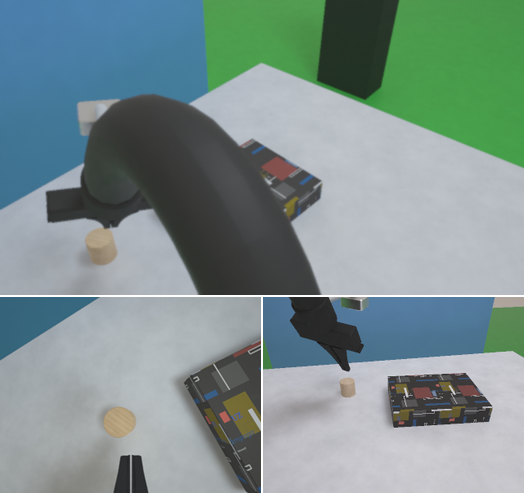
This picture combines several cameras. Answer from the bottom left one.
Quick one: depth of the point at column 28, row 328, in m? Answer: Maybe 0.483 metres.
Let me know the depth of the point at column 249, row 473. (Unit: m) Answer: It's about 0.155 metres away.
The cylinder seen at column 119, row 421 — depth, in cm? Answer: That's 18.6 centimetres.
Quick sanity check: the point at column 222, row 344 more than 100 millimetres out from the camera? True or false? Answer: true
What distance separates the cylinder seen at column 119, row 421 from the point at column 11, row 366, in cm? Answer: Estimated: 22.7 centimetres.
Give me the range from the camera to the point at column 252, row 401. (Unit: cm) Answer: Depth: 16.6 centimetres.
